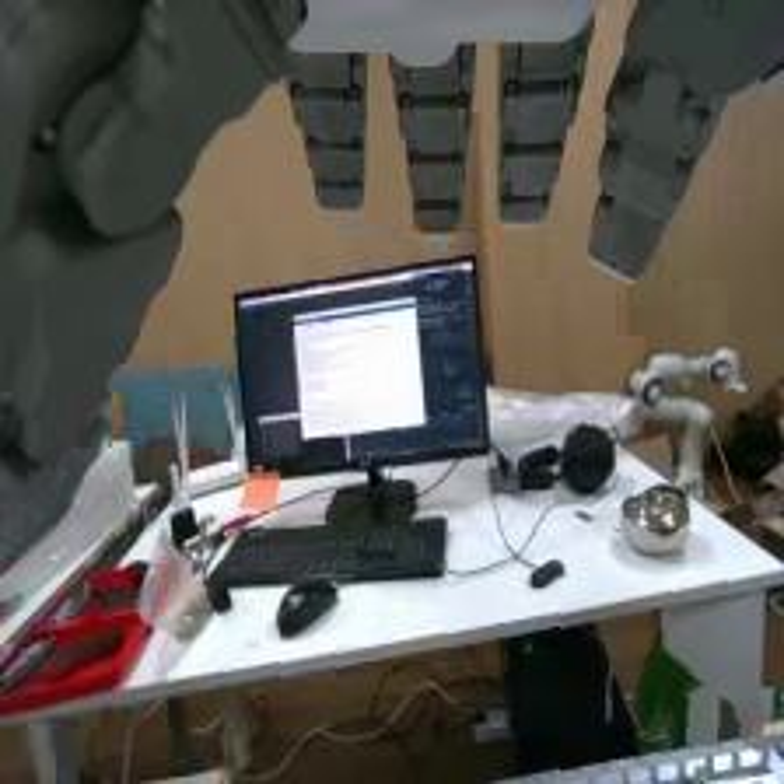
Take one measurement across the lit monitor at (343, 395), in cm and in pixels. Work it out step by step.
Real size ≈ 53.9 cm
Opposite edges: (245, 405), (486, 383)
Apparent size = √((486 − 245)² + (405 − 383)²) = 242 px
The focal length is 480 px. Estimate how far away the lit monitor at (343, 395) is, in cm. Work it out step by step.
Distance = focal length × real size / apparent size = 480 × 53.9 / 242 = 106.9 cm
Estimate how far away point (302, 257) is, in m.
2.72
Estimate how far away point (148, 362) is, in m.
2.79
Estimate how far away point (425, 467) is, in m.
1.26
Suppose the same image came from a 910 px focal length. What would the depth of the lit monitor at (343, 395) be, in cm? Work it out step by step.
Distance = focal length × real size / apparent size = 910 × 53.9 / 242 = 202.7 cm
